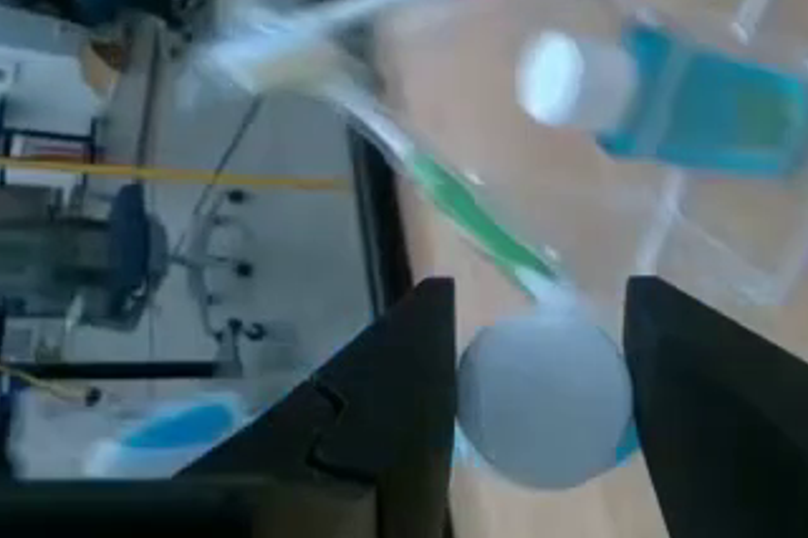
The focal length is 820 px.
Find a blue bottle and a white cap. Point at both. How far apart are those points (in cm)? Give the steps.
Blue bottle: pixel (688, 107), depth ~ 20.8 cm
White cap: pixel (574, 74), depth ~ 19.6 cm
Gap in the image plane ~ 3.1 cm
Depth gap = 20.8 - 19.6 = 1.2 cm
Distance = sqrt(gap in the image plane**2 + depth gap**2) = sqrt(3.1**2 + 1.2**2) = 3.3 cm
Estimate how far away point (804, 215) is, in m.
0.25
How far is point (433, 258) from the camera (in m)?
0.44
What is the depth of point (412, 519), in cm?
7.3
